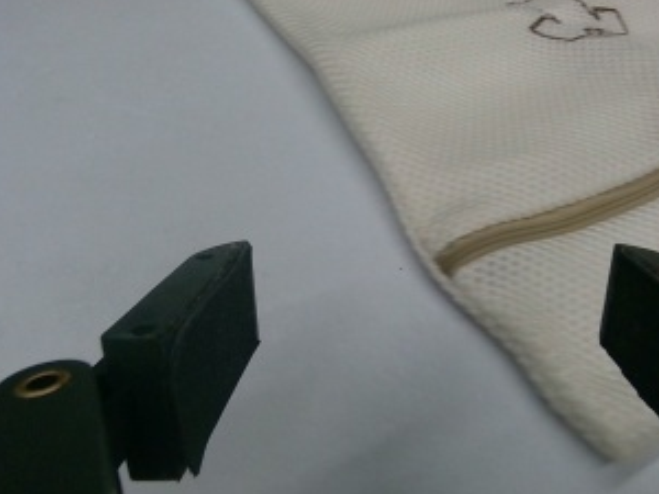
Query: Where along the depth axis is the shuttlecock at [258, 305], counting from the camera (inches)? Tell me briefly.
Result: I can't answer that: there isn't a shuttlecock in the photo.
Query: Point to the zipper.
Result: [646, 183]
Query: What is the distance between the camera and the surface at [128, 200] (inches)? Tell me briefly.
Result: Depth: 7.9 inches.
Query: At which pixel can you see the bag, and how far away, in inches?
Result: [602, 124], 8.4 inches
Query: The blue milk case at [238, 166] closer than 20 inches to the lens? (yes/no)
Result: I can't answer that: there isn't a blue milk case in the photo.
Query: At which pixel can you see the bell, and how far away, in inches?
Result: I don't see any bell in this image.
